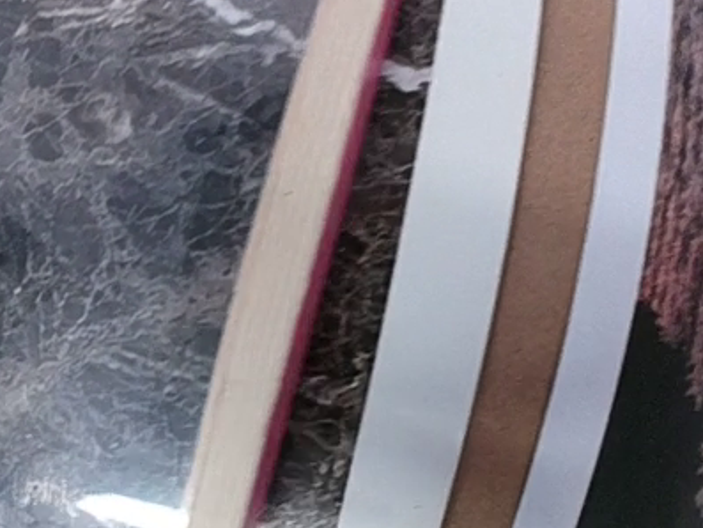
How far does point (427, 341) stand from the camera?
0.475 ft

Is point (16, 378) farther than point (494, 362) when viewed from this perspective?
Yes

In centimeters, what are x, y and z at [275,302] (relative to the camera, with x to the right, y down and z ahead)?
(-2.0, 1.0, 15.6)

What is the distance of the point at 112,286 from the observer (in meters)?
0.165

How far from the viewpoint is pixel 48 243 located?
6.70 inches

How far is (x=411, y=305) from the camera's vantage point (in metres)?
0.146

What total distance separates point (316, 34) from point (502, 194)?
6.8 cm

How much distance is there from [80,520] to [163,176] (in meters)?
0.107

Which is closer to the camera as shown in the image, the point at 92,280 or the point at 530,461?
the point at 530,461

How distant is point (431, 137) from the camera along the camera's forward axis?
148 mm

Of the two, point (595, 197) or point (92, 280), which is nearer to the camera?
point (595, 197)

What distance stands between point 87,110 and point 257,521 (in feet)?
0.434

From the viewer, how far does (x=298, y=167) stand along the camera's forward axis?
0.158 m

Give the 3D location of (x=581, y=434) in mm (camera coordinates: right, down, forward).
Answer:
(57, 41, 138)

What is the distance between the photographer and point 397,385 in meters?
0.145

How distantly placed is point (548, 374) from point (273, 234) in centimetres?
7.8

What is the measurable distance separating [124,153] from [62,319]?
0.053m

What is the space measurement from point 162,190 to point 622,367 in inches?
5.19

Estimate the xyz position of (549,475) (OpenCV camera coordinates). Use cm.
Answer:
(4.9, 5.1, 13.8)

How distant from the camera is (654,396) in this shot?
0.447 ft

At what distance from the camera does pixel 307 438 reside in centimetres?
15.1
